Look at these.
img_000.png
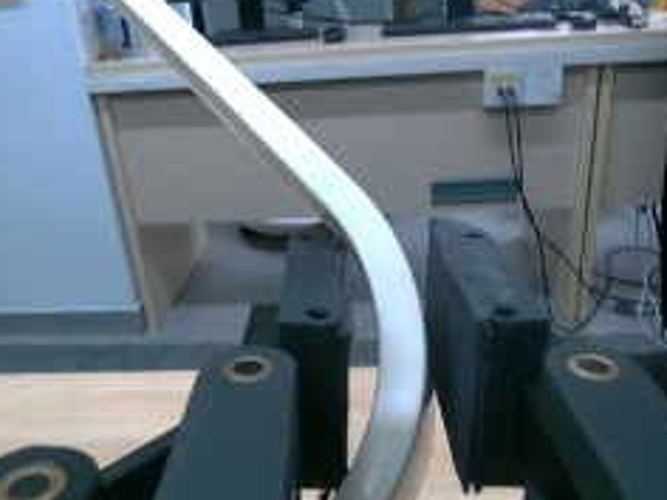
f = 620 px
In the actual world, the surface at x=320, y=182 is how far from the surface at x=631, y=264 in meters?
1.93
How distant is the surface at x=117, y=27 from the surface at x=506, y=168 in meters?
0.99
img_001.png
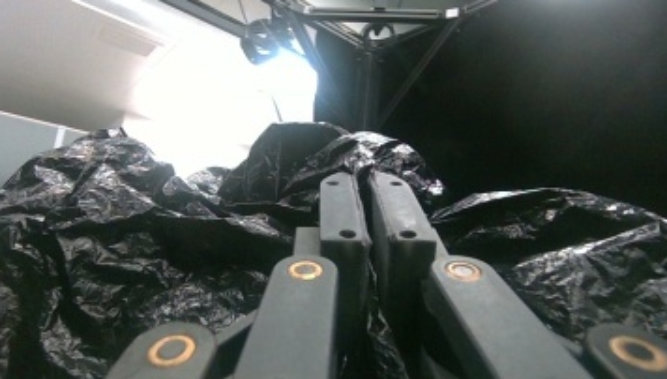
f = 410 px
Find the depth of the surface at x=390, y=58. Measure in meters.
1.72
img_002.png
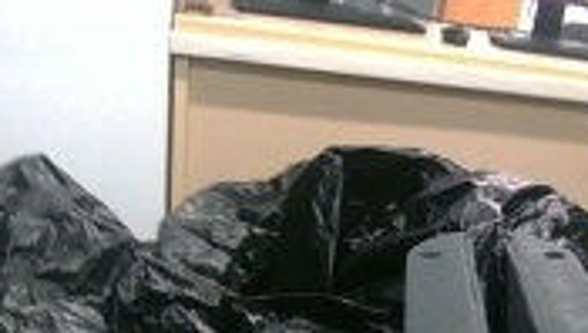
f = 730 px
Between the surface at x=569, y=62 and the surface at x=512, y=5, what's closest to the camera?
surface at x=569, y=62
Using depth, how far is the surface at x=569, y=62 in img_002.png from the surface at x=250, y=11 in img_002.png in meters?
0.71
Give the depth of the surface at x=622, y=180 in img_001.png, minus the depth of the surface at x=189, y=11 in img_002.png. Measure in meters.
-0.41
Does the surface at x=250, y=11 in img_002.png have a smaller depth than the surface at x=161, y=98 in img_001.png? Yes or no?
Yes.
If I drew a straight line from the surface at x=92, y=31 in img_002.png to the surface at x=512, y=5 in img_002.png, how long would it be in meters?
1.19
